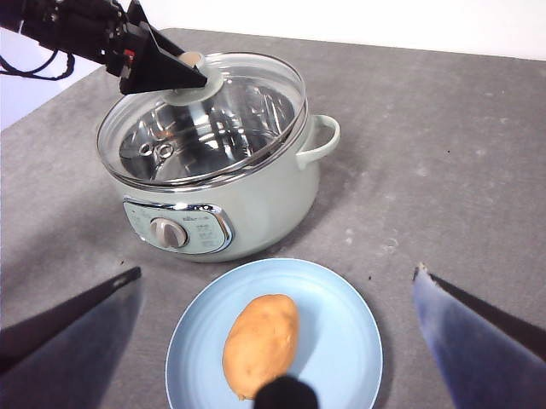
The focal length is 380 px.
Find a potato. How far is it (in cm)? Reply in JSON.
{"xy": [260, 345], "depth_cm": 32.5}
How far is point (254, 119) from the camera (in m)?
0.51
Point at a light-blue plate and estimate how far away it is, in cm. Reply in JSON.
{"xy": [338, 361], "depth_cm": 36.0}
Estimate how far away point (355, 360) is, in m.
0.36
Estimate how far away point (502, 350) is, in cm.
8.9
